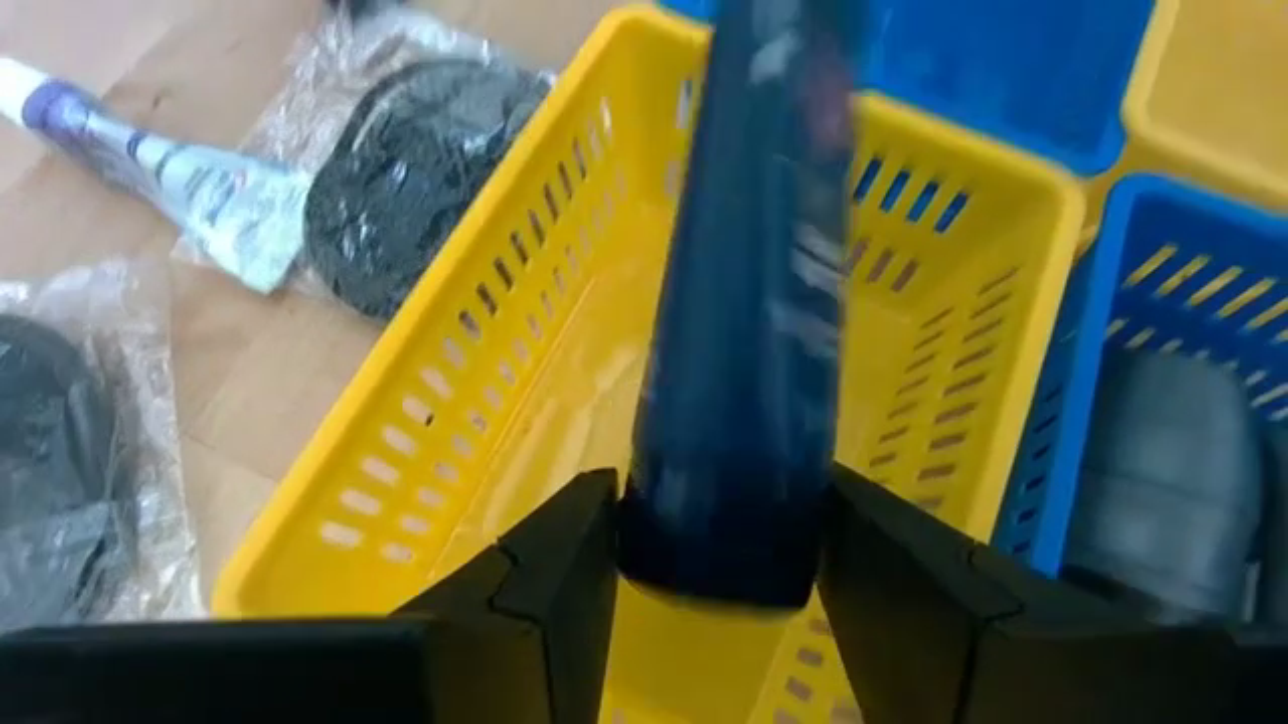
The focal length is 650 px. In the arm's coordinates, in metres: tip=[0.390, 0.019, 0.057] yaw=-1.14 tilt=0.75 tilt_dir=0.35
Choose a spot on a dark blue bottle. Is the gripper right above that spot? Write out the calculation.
Dark blue bottle: pixel (735, 340)
Going straight down, the gripper lands at: (709, 481)
Error right in the image ≈ -0.002 m
Error up in the image ≈ 0.010 m
Image right, in the arm's axes = (cos(yaw), sin(yaw)) = (cos(-1.14), sin(-1.14)) = (0.418, -0.909)
Image up, in the arm's axes = (-sin(yaw), cos(yaw)) = (0.909, 0.418)
Move = error right × image right + error up × image up = -0.002 × (0.418, -0.909) + 0.010 × (0.909, 0.418) = (0.008, 0.006) m
Target = tip + move = (0.390, 0.019) + (0.008, 0.006) = (0.398, 0.025) m
Length of the move = √(0.008² + 0.006²) = 0.010 m
Lined up (within 0.02 m)? 0.010 < 0.02, so yes
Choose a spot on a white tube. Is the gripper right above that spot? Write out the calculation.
White tube: pixel (141, 161)
Going straight down, the gripper lands at: (709, 481)
Error right in the image ≈ -0.145 m
Error up in the image ≈ 0.095 m
Image right, in the arm's axes = (cos(yaw), sin(yaw)) = (cos(-1.14), sin(-1.14)) = (0.418, -0.909)
Image up, in the arm's axes = (-sin(yaw), cos(yaw)) = (0.909, 0.418)
Move = error right × image right + error up × image up = -0.145 × (0.418, -0.909) + 0.095 × (0.909, 0.418) = (0.026, 0.172) m
Target = tip + move = (0.390, 0.019) + (0.026, 0.172) = (0.416, 0.191) m
Length of the move = √(0.026² + 0.172²) = 0.174 m
Lined up (within 0.02 m)? 0.174 ≥ 0.02, so no
